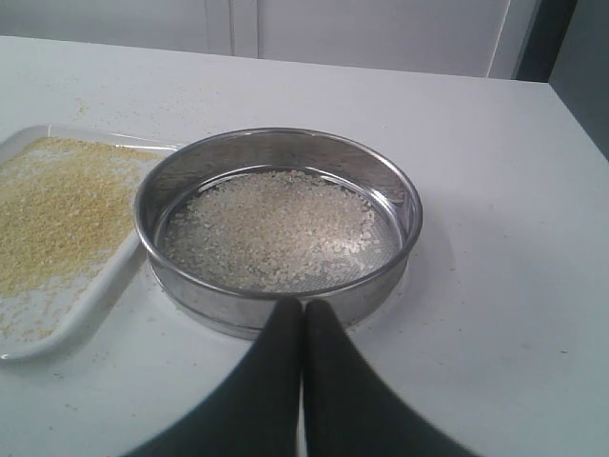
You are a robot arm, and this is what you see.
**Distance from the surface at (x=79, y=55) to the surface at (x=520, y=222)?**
0.633 m.

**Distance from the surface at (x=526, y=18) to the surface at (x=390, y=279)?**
0.816 m.

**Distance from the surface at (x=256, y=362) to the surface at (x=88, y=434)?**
0.224 m.

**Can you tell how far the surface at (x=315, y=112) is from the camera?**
0.583 m.

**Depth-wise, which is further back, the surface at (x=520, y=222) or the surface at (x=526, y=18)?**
The surface at (x=526, y=18).

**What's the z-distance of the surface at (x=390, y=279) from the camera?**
0.320 m.

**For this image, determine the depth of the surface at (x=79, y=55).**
0.692 m.

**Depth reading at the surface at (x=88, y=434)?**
0.258 m.

